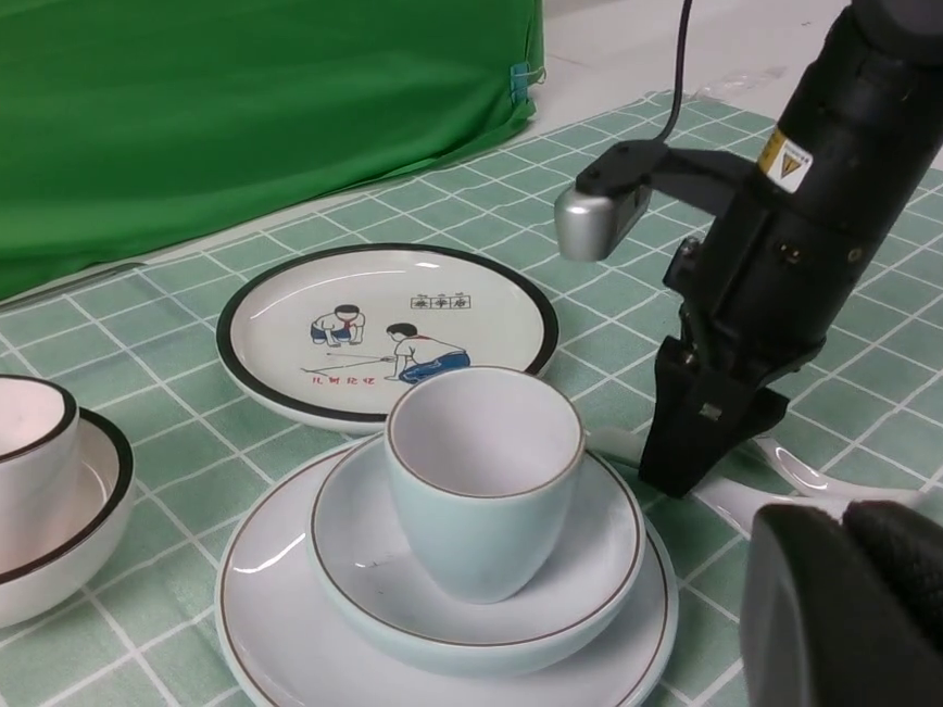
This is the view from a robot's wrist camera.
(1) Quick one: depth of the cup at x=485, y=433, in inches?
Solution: 15.3in
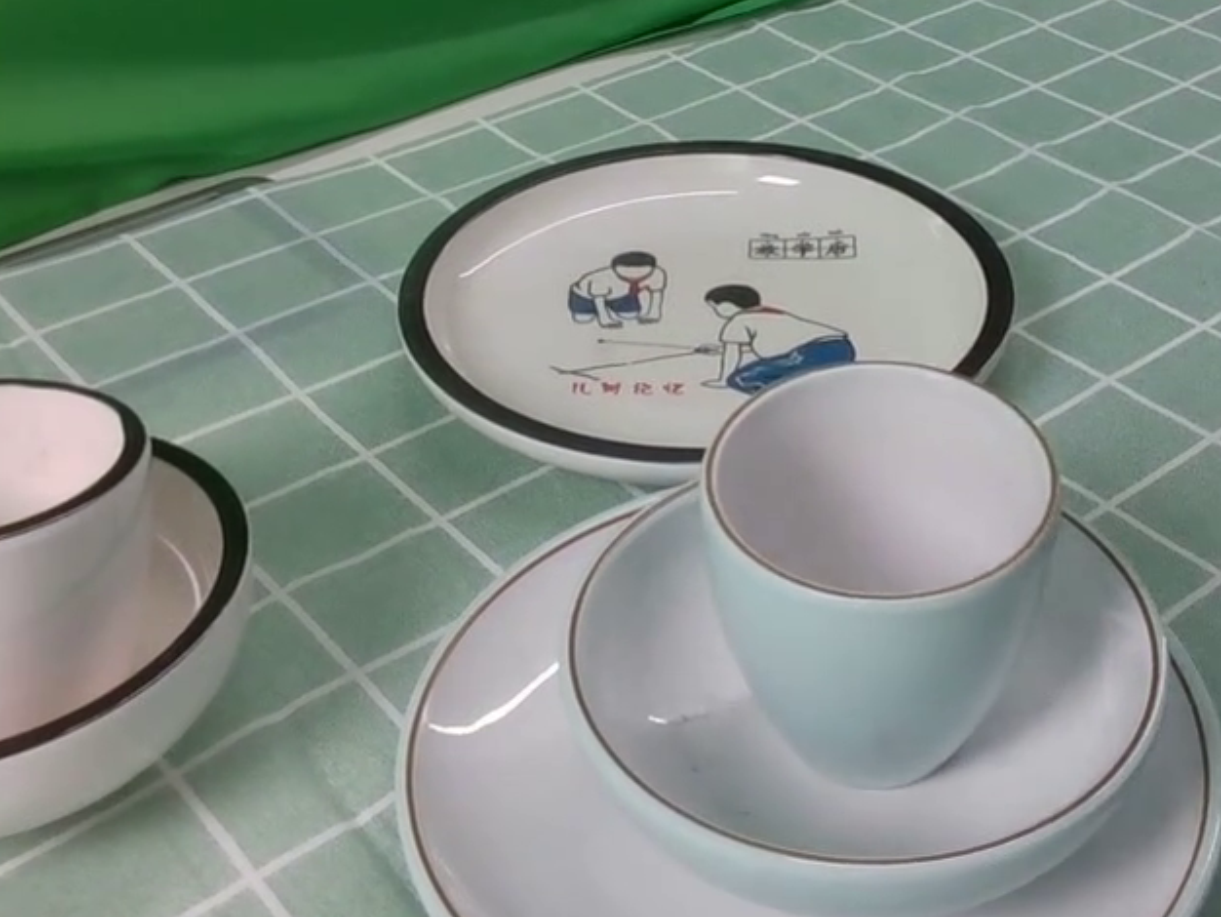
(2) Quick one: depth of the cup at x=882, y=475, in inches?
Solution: 15.2in
